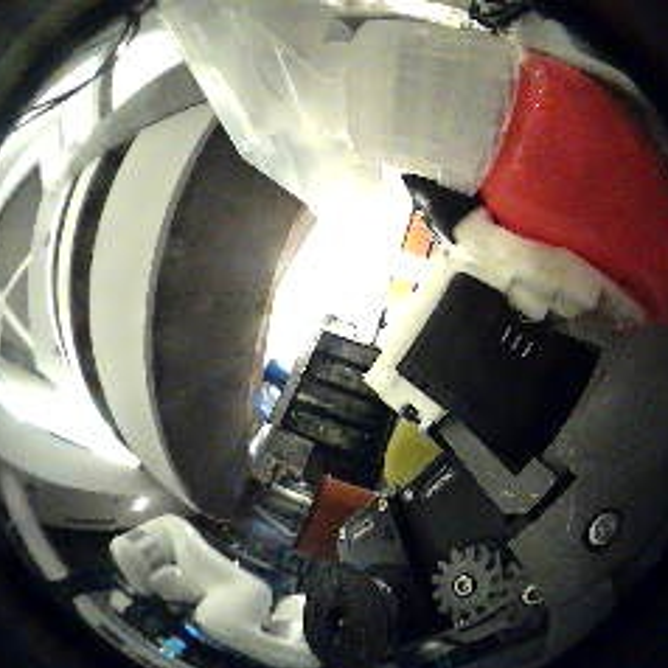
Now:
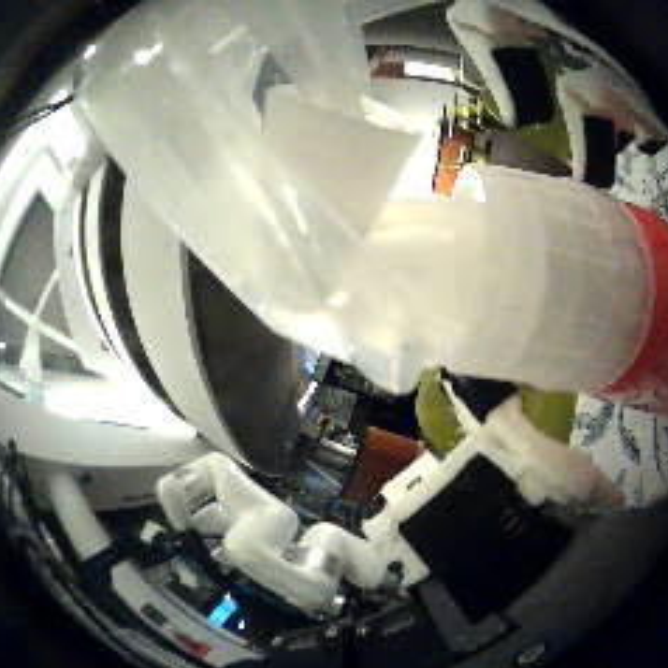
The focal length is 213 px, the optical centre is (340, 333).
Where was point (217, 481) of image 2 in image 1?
[176, 547]
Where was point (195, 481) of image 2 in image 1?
[152, 544]
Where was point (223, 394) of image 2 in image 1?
[171, 428]
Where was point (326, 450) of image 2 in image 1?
[278, 496]
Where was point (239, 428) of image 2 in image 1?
[186, 466]
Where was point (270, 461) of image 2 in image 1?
[219, 507]
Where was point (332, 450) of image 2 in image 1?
[284, 497]
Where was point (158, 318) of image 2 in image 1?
[115, 334]
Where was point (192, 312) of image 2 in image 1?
[150, 336]
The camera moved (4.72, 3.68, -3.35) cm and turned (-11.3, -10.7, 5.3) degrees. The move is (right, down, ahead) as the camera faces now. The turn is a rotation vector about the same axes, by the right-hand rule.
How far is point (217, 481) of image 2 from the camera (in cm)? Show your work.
Same point in image 1: (176, 547)
Lens distortion: too large to triangulate
Estimated depth ≈ 32.5 cm
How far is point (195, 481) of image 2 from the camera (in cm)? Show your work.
Same point in image 1: (152, 544)
Lens distortion: too large to triangulate
Estimated depth ≈ 30.4 cm
